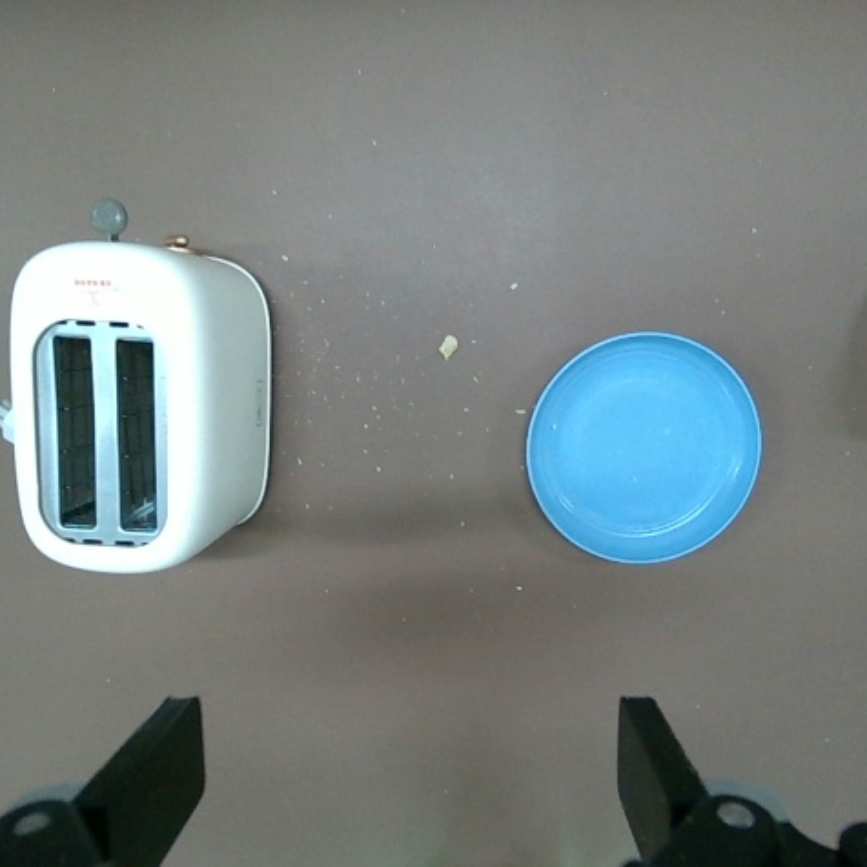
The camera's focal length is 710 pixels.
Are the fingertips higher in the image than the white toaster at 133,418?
No.

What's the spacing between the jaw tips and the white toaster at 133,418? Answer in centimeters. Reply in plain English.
From the fingertips, the distance to the white toaster at 133,418 comes to 39.0cm.

